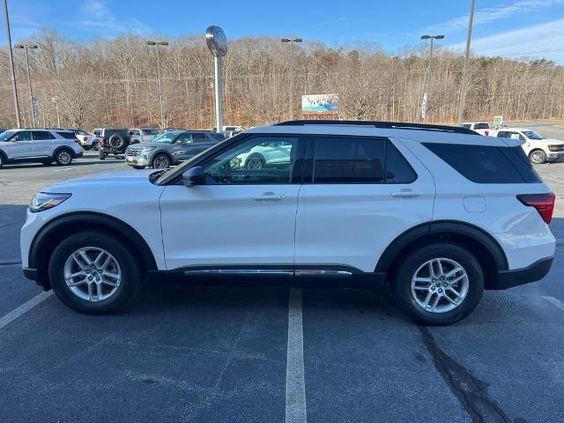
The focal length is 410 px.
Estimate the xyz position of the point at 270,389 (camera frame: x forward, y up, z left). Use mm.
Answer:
(2711, -1186, 74)

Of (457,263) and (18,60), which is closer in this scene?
(457,263)

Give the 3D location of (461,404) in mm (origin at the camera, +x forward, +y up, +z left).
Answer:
(2578, -1223, -1139)

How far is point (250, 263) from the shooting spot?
11.7 feet

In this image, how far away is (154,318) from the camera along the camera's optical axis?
3766 millimetres

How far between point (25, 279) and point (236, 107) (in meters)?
75.0

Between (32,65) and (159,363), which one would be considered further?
(32,65)

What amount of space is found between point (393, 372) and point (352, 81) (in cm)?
5513

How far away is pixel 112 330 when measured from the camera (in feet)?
11.6

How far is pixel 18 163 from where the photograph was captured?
65.3 feet

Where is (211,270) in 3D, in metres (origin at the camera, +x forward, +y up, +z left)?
(3.58, -0.52, 0.62)

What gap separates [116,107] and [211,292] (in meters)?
81.2

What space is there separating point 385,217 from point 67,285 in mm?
2937

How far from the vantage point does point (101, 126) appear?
66.2 metres

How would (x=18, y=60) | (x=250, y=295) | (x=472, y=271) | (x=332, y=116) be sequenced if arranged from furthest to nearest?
(x=18, y=60)
(x=332, y=116)
(x=250, y=295)
(x=472, y=271)

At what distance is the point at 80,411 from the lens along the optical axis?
8.11 ft

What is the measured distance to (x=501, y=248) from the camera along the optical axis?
139 inches

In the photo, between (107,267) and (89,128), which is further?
(89,128)

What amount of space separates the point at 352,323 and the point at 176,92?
3027 inches

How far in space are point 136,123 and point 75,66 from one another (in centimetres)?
1650

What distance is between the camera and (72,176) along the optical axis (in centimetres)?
1551

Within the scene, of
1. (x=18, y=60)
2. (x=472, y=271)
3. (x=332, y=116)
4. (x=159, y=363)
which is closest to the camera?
(x=159, y=363)

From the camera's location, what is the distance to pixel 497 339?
11.3ft
